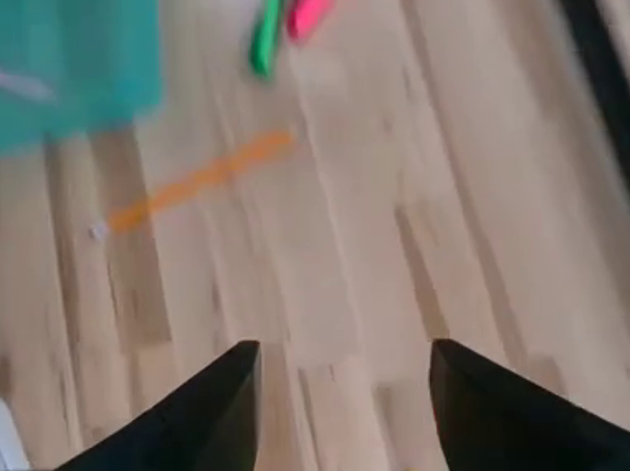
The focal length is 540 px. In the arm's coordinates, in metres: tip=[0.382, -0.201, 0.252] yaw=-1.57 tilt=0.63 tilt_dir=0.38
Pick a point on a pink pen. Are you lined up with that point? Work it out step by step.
Pink pen: at (315, 2)
Where the gripper would land if lowered vertically: (417, 381)
Gap right in the image ≈ -0.063 m
Gap up in the image ≈ 0.280 m
Image right, in the arm's axes = (cos(yaw), sin(yaw)) = (cos(-1.57), sin(-1.57)) = (0.001, -1.000)
Image up, in the arm's axes = (-sin(yaw), cos(yaw)) = (1.000, 0.001)
Move = gap right × image right + gap up × image up = -0.063 × (0.001, -1.000) + 0.280 × (1.000, 0.001) = (0.280, 0.063) m
Target = tip + move = (0.382, -0.201) + (0.280, 0.063) = (0.662, -0.138) m
Distance to move = √(0.280² + 0.063²) = 0.287 m
Lined up (within 0.02 m)? 0.287 ≥ 0.02, so no
